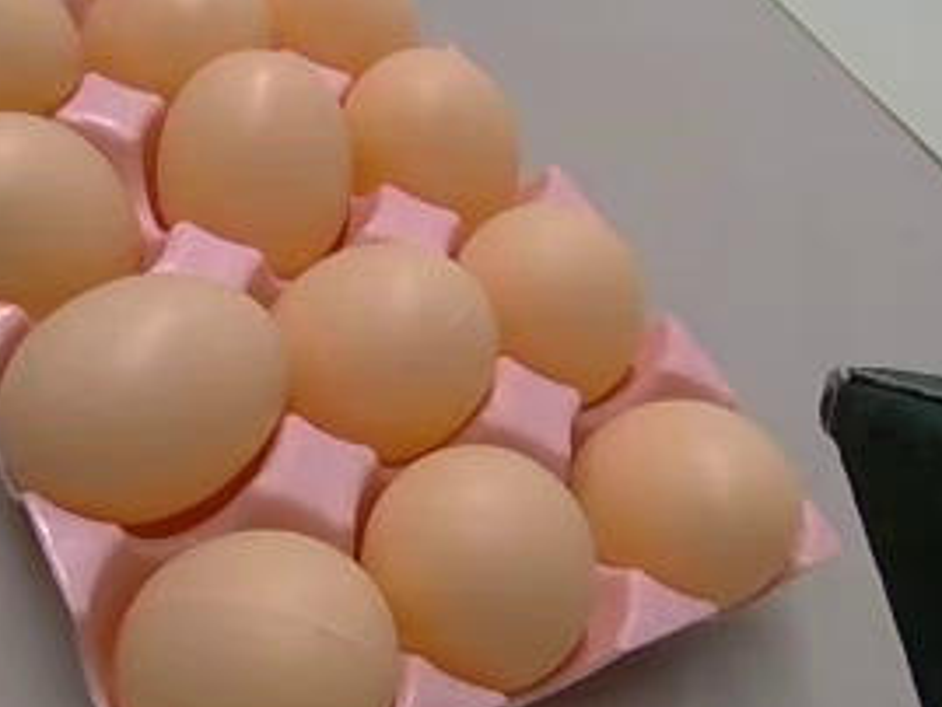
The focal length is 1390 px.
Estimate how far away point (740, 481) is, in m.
0.24
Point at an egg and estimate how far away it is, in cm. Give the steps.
Position in the image: (138, 400)
Opposite edges: (21, 344), (259, 446)
Size in pixels = √((259 − 21)² + (446 − 344)²) = 259 px
Physical size ≈ 4.2 cm
Distance = focal length × physical size / size in pixels = 1390 × 4.2 / 259 = 22.5 cm
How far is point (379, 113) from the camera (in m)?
0.29
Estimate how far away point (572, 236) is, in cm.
26.9
